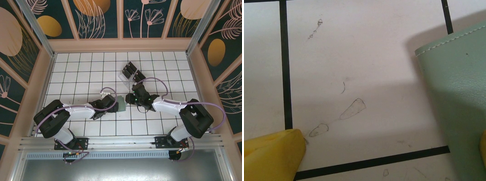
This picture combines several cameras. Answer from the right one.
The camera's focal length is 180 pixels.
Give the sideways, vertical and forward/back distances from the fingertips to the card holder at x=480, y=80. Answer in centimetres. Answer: 4.8 to the right, 2.5 up, 1.6 forward
